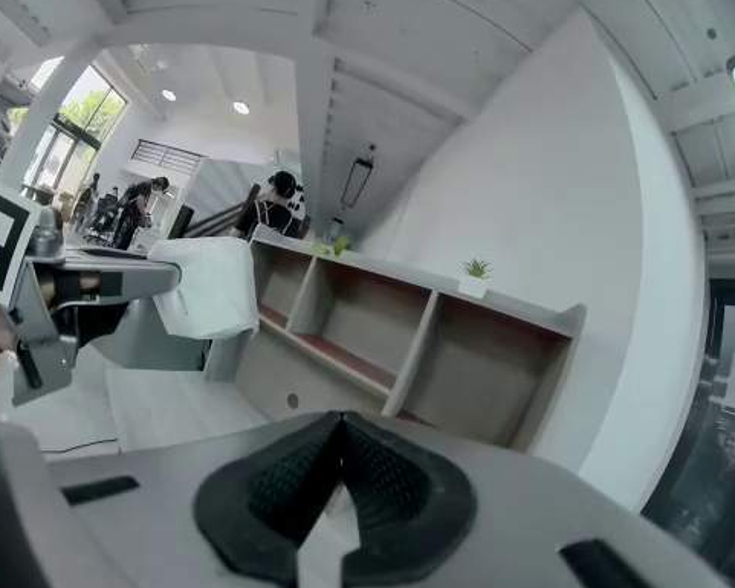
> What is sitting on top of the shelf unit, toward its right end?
It is a small green plant with spiky leaves in a white pot.
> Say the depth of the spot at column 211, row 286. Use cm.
roughly 19.3 cm
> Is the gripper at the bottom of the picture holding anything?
No, its dark fingers are closed together at the tips and nothing is clearly held between them.
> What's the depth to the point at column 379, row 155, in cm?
roughly 245.4 cm
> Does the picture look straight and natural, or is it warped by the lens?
It is strongly warped by a wide-angle lens, with tilted, curving walls and rather muted colours.
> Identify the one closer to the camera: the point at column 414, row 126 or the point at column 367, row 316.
the point at column 367, row 316
